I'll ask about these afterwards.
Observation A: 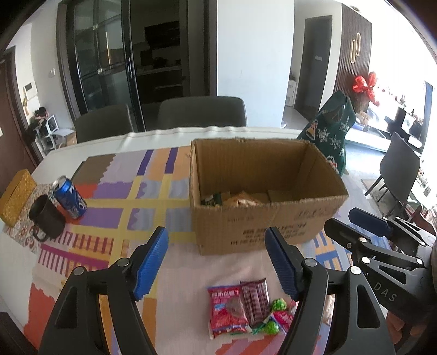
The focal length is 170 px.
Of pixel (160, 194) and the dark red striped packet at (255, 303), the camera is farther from pixel (160, 194).
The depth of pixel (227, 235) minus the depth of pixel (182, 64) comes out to -39.4 inches.
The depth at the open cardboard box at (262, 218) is 8.0 inches.
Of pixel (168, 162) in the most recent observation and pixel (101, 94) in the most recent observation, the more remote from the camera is pixel (101, 94) in the most recent observation.
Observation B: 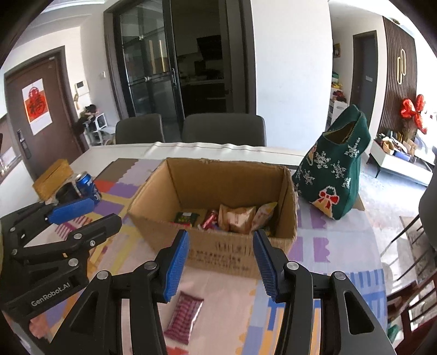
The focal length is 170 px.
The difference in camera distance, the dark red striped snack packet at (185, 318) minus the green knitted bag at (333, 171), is -3.3 inches.
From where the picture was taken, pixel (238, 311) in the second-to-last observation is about 7.8 inches away.
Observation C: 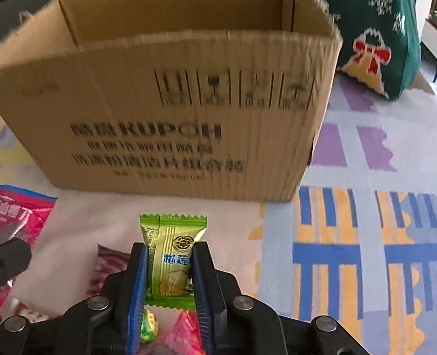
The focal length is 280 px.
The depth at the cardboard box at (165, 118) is 6.2 inches.
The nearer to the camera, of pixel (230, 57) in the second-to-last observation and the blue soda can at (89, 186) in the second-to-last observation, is the blue soda can at (89, 186) in the second-to-last observation.
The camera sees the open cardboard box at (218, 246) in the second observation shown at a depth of 7.9 inches.
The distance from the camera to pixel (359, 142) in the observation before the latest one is 10.0 inches.
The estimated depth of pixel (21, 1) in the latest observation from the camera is 23.4 inches.
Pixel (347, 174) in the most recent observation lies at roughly 9.9 inches from the camera.
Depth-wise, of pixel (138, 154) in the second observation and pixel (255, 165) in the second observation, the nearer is pixel (255, 165) in the second observation.
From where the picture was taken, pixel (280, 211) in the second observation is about 11.6 inches away.
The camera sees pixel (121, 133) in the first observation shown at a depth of 28.3 inches.
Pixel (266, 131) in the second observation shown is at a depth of 52.7 inches.
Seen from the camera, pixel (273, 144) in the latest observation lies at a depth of 6.7 inches.
